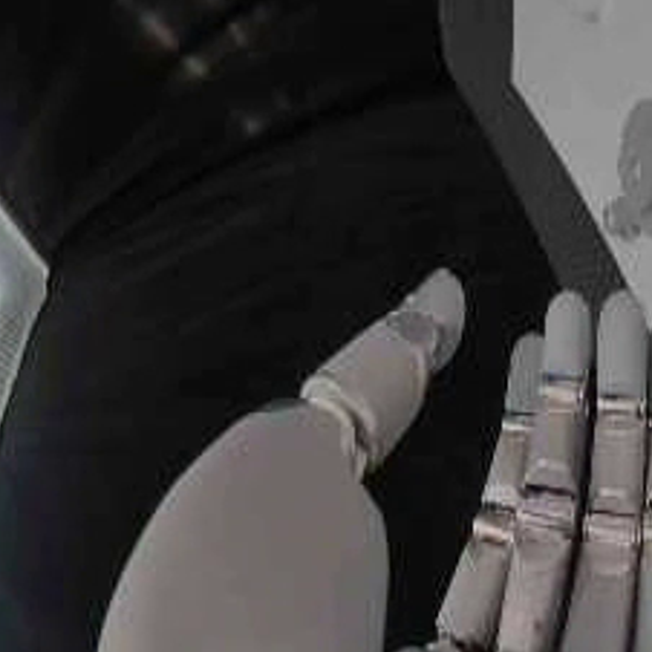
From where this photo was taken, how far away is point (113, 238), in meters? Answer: about 1.493 m
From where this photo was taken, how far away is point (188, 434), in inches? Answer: about 35.1 in
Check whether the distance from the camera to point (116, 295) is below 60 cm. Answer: nope
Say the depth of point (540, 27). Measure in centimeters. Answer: about 26.2 cm
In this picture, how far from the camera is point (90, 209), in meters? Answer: about 1.526 m
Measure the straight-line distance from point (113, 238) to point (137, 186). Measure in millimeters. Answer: about 182 mm
